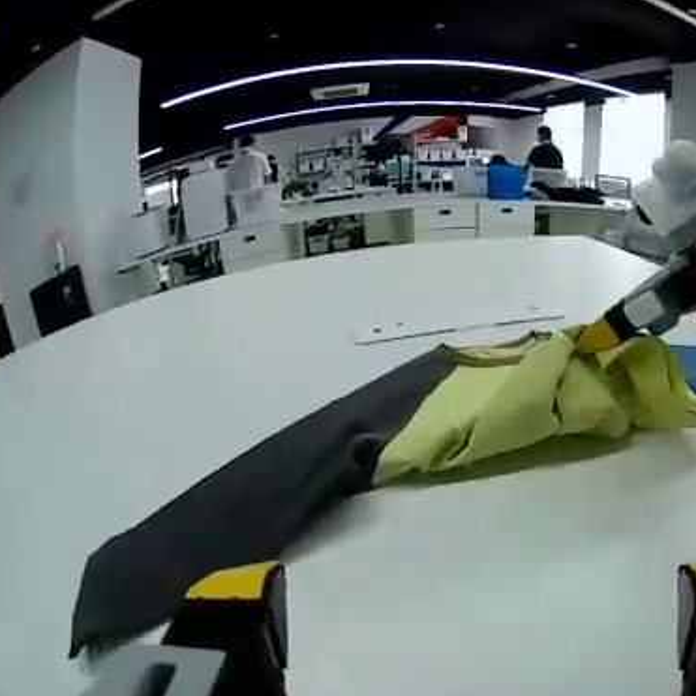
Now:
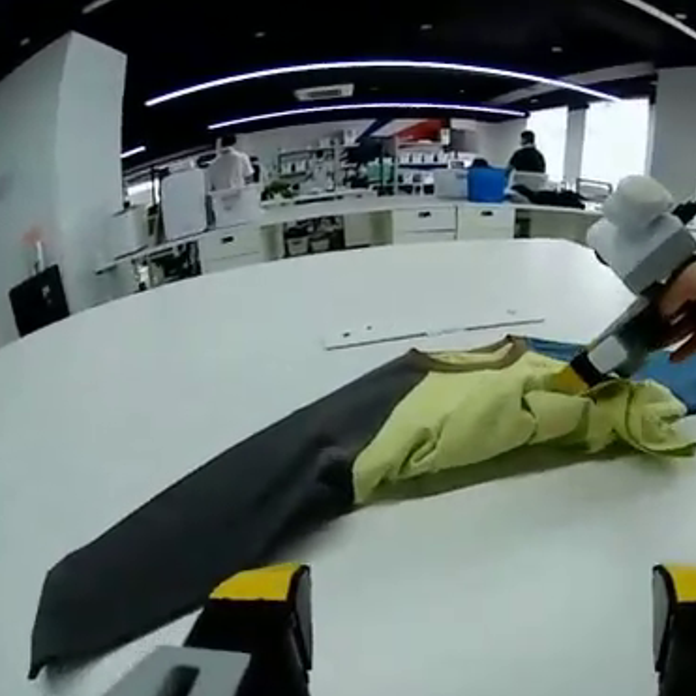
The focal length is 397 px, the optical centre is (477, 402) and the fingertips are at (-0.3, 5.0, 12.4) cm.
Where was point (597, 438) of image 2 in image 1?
[620, 430]
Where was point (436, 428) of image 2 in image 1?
[466, 425]
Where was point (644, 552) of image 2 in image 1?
[663, 545]
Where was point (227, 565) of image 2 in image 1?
[252, 550]
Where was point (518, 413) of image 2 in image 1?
[545, 404]
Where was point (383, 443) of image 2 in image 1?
[413, 434]
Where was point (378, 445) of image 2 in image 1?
[407, 436]
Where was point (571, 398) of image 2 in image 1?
[596, 388]
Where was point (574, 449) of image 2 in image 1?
[599, 441]
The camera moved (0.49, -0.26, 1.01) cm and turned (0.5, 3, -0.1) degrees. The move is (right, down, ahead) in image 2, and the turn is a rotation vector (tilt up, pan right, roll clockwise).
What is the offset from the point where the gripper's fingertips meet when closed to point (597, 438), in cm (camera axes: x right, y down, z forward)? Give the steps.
In image 1: (620, 430)
Lens distortion: small
With the camera's turn undone = (620, 430) rotated by (-0.5, -3, 0.1) degrees = (597, 433)
Parallax in y = 433 - 438 = -5 px, too small to triangulate
Depth by eye ≈ 29.3 cm
Right of the camera ≈ 9.2 cm
Down from the camera ≈ 2.7 cm
Offset = (right, down, depth) - fingertips = (9.2, 2.7, 29.3) - (-0.3, 5.0, 12.4) = (9.5, -2.3, 16.9) cm
Between the fingers? no
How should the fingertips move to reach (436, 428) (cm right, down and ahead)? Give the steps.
In image 1: (466, 425)
Lens distortion: small
With the camera's turn undone = (466, 425) rotated by (-0.5, -3, 0.1) degrees = (445, 429)
Parallax in x = 445 - 436 = 9 px, too small to triangulate
Depth by eye ≈ 27.2 cm
Right of the camera = (x - centre x) × depth / focal length = (436 - 477) × 27.2 / 397 = -2.8 cm
Down from the camera = (y - centre y) × depth / focal length = (428 - 402) × 27.2 / 397 = 1.8 cm
Offset = (right, down, depth) - fingertips = (-2.8, 1.8, 27.2) - (-0.3, 5.0, 12.4) = (-2.5, -3.2, 14.8) cm
Between the fingers? no
